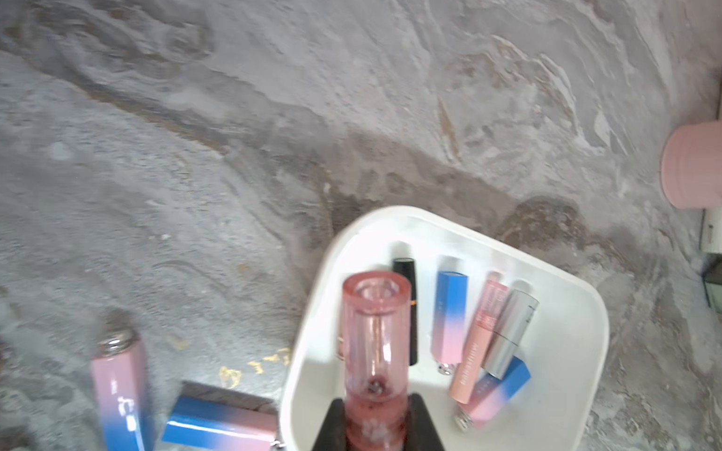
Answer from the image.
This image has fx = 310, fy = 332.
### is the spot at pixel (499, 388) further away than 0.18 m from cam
yes

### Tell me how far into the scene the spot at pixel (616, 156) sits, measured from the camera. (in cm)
~32.0 cm

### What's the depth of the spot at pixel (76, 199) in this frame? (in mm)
~197 mm

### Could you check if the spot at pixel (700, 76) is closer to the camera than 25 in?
yes

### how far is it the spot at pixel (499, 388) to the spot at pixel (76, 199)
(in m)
~0.338 m

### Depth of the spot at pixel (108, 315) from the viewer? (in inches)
~8.1 in

